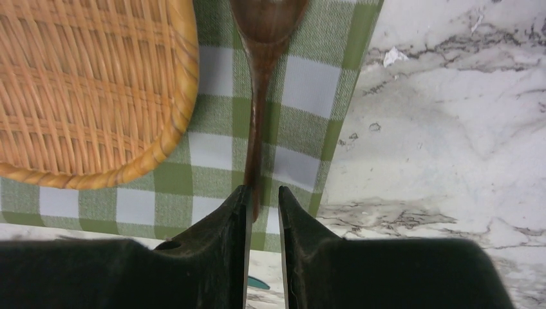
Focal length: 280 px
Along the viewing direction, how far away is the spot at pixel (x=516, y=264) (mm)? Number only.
215

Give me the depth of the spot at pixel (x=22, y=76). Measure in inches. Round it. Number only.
5

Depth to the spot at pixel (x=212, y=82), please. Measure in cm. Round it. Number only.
14

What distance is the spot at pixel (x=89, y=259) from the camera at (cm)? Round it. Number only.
3

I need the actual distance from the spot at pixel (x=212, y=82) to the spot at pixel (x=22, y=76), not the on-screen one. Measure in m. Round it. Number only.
0.09

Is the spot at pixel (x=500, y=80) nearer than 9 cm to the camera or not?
No

